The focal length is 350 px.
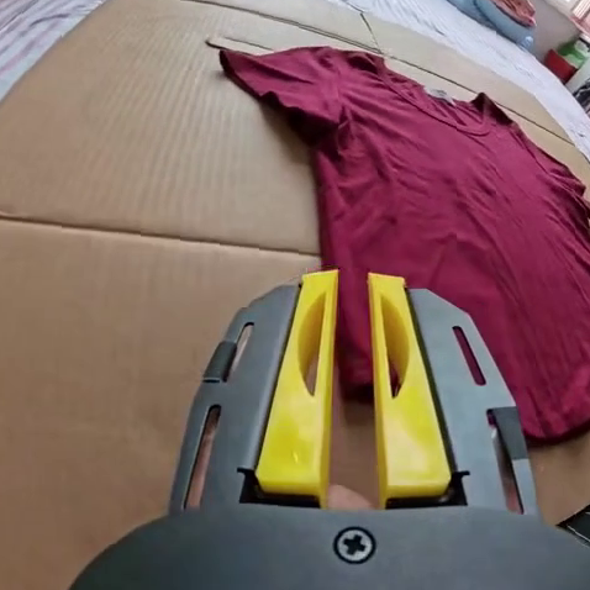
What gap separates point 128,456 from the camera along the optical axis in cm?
19.6

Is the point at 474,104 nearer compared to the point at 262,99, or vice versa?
the point at 262,99

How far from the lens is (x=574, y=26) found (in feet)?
6.02

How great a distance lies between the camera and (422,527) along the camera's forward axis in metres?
0.05

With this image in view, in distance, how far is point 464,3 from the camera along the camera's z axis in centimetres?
147.8

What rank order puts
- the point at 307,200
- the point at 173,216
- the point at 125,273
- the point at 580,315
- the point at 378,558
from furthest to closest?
the point at 580,315 > the point at 307,200 > the point at 173,216 > the point at 125,273 > the point at 378,558

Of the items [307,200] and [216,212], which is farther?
[307,200]

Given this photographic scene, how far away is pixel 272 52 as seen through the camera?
0.48 meters

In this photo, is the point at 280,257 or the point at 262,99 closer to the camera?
the point at 280,257

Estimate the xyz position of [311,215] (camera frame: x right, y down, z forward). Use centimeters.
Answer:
(1.5, -7.7, 33.2)

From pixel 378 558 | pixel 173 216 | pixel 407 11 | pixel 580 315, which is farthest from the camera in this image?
pixel 407 11

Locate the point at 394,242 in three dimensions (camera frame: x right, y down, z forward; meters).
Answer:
(0.100, -0.053, 0.340)

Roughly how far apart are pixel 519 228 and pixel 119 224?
49.9cm

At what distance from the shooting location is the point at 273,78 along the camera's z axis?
0.42 meters

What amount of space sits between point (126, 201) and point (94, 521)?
239 millimetres

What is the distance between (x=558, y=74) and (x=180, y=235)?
11.611 ft

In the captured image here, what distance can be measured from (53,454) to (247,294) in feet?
0.59

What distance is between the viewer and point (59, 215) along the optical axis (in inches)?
9.87

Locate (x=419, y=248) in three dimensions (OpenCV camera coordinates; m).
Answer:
(0.129, -0.048, 0.347)

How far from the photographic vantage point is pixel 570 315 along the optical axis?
1.271 feet

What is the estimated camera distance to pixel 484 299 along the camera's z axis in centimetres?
34.4

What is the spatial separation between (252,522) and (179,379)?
7.45 inches

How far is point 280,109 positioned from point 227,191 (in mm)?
168
